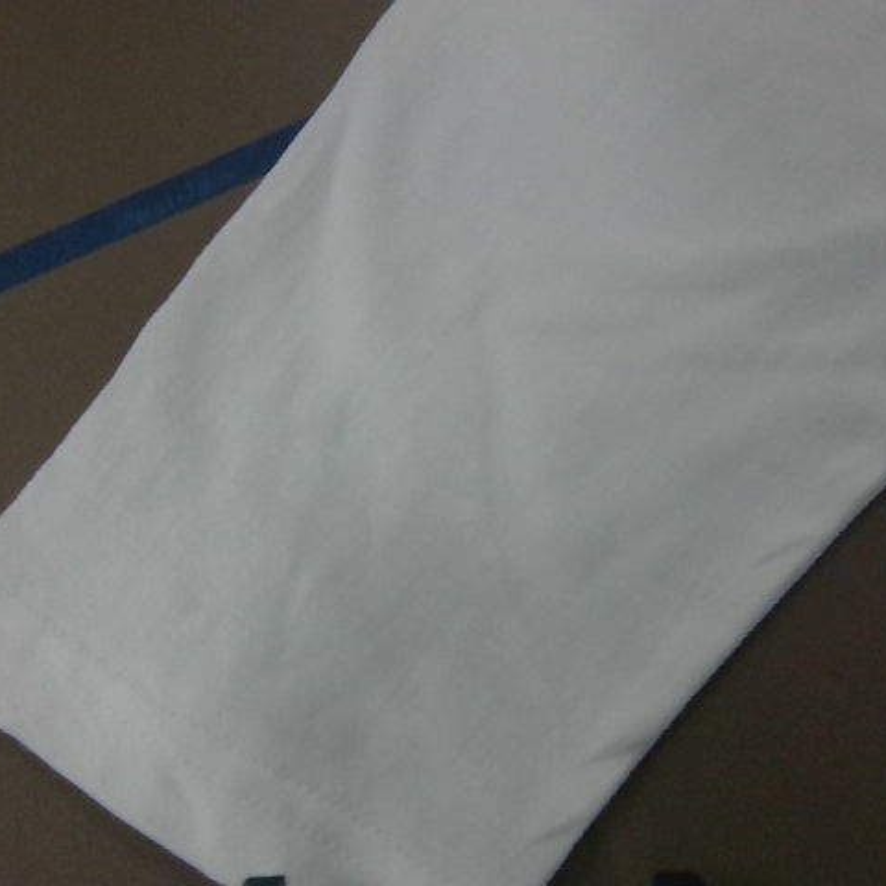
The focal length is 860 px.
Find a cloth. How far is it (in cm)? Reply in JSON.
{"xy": [602, 294], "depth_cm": 18.5}
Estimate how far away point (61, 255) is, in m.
0.20
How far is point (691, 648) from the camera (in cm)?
16.5
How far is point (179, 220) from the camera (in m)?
0.20
